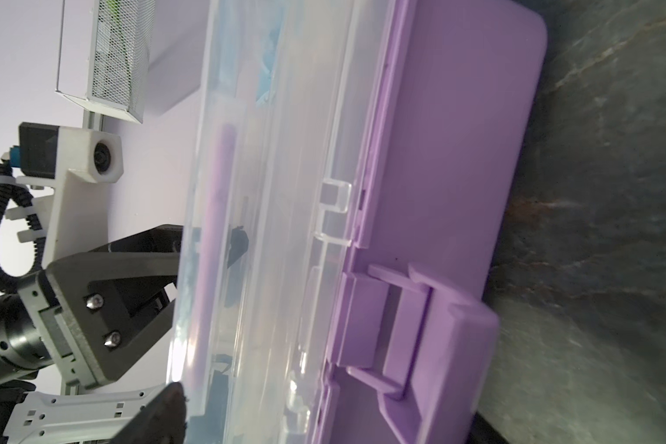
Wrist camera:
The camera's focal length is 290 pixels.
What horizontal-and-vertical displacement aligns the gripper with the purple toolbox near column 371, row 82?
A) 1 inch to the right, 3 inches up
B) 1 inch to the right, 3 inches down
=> A)
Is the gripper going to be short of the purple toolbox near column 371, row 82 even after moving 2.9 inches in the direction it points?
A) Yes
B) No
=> B)
